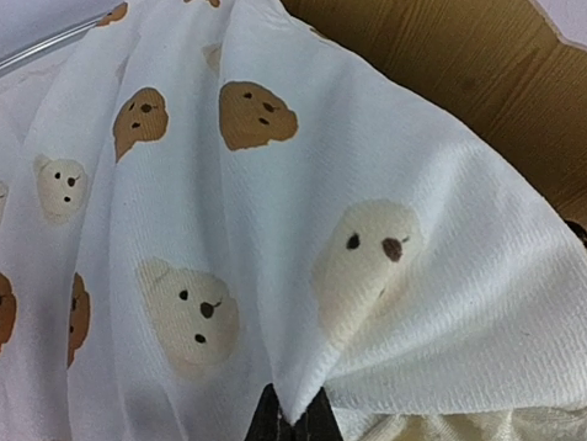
(1) Camera distance of the surface at x=535, y=79?
A) 19.8 centimetres
B) 33.1 centimetres
Solution: A) 19.8 centimetres
(2) Guess how far the cover located at x=286, y=207 is from the lens.
A) 5.4 centimetres
B) 11.7 centimetres
Solution: B) 11.7 centimetres
(3) Does the surface at x=358, y=339 appear deeper in the image than the surface at x=243, y=200?
A) Yes
B) No
Solution: B) No
